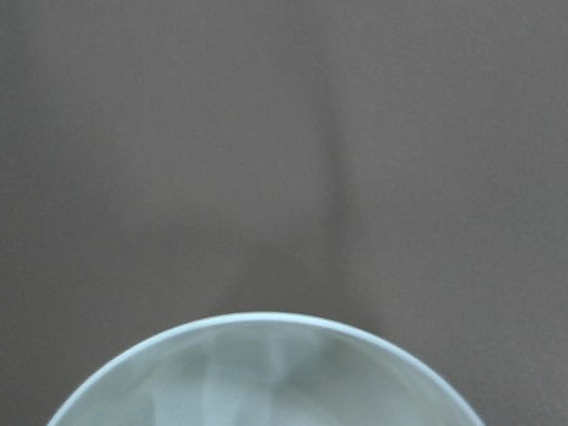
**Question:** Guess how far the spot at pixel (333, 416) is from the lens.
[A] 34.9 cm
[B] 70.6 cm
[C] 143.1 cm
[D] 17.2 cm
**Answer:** D

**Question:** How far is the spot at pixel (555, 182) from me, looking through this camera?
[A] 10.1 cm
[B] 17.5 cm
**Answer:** B

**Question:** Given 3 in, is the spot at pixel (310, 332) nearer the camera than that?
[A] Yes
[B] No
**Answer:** B

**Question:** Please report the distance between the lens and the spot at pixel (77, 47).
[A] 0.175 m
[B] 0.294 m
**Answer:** A

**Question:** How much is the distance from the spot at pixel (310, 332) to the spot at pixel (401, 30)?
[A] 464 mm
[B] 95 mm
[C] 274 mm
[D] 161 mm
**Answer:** B

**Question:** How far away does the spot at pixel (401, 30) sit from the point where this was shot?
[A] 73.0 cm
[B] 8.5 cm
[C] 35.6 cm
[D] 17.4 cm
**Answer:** D

